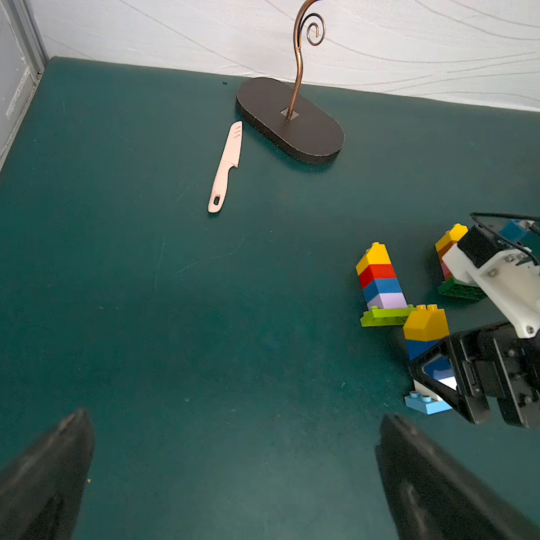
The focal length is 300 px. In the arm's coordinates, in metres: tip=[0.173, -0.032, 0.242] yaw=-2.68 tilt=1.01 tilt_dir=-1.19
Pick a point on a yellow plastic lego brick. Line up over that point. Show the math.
Yellow plastic lego brick: pixel (425, 327)
Going straight down, the gripper lands at: (206, 447)
Error right in the picture: about 0.225 m
Error up in the picture: about 0.102 m
Picture right, in the arm's axes = (cos(yaw), sin(yaw)) = (cos(-2.68), sin(-2.68)) = (-0.895, -0.445)
Picture up, in the arm's axes = (-sin(yaw), cos(yaw)) = (0.445, -0.895)
Move = error right * picture right + error up * picture up = 0.225 * (-0.895, -0.445) + 0.102 * (0.445, -0.895) = (-0.156, -0.191) m
Target = tip + move = (0.173, -0.032) + (-0.156, -0.191) = (0.017, -0.223) m
Distance to move = sqrt((-0.156)^2 + (-0.191)^2) = 0.247 m
Lined up already (within 0.02 m)? 0.247 >= 0.02, so no
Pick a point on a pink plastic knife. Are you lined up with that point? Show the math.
Pink plastic knife: pixel (230, 158)
Going straight down, the gripper lands at: (206, 447)
Error right in the picture: about 0.020 m
Error up in the picture: about 0.377 m
Picture right, in the arm's axes = (cos(yaw), sin(yaw)) = (cos(-2.68), sin(-2.68)) = (-0.895, -0.445)
Picture up, in the arm's axes = (-sin(yaw), cos(yaw)) = (0.445, -0.895)
Move = error right * picture right + error up * picture up = 0.020 * (-0.895, -0.445) + 0.377 * (0.445, -0.895) = (0.150, -0.346) m
Target = tip + move = (0.173, -0.032) + (0.150, -0.346) = (0.323, -0.378) m
Distance to move = sqrt(0.150^2 + (-0.346)^2) = 0.377 m
Lined up (within 0.02 m)? 0.377 >= 0.02, so no
